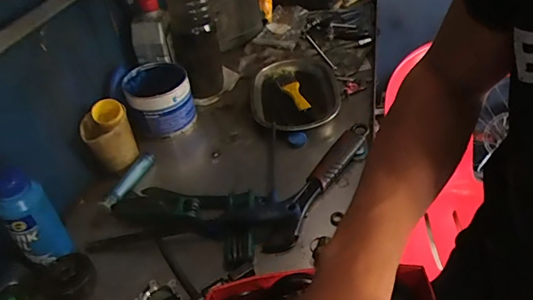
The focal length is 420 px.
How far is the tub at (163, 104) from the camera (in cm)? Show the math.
Edge pixels: (147, 63), (170, 136)
Actual span ≈ 13.0 cm
Apparent span = sqrt((170 - 147)^2 + (136 - 63)^2) = 77 px
Depth = focal length * actual span / apparent span = 420 * 13.0 / 77 = 70.9 cm
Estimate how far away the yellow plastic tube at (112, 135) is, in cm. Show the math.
Edge pixels: (91, 108), (134, 161)
Actual span ≈ 10.1 cm
Apparent span = sqrt((134 - 91)^2 + (161 - 108)^2) = 68 px
Depth = focal length * actual span / apparent span = 420 * 10.1 / 68 = 62.4 cm
